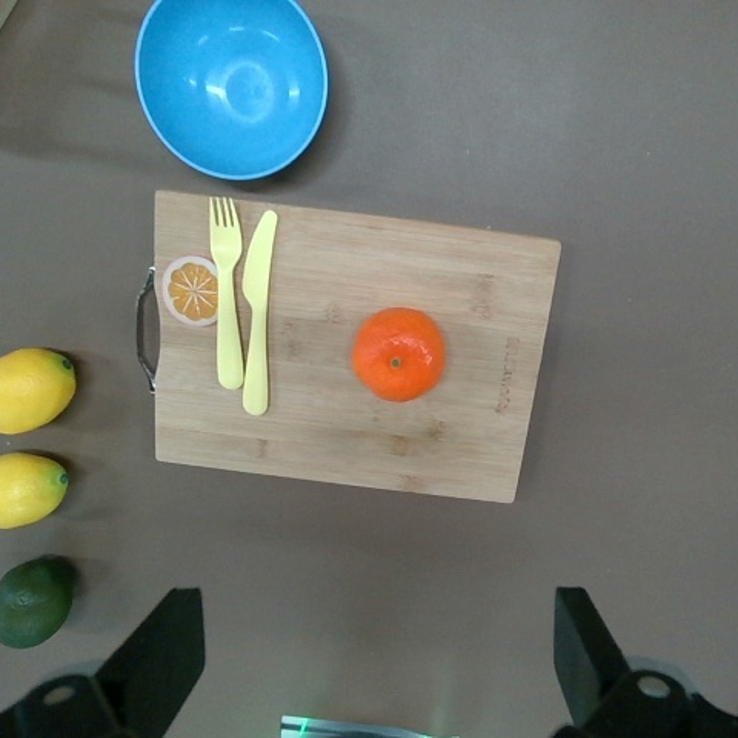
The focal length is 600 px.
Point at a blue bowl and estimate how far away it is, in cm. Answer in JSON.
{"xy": [231, 69], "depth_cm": 45.3}
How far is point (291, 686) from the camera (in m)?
0.624
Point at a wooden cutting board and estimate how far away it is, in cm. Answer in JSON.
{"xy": [452, 442], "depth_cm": 53.4}
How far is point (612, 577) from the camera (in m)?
0.582
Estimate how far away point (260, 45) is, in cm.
44.5
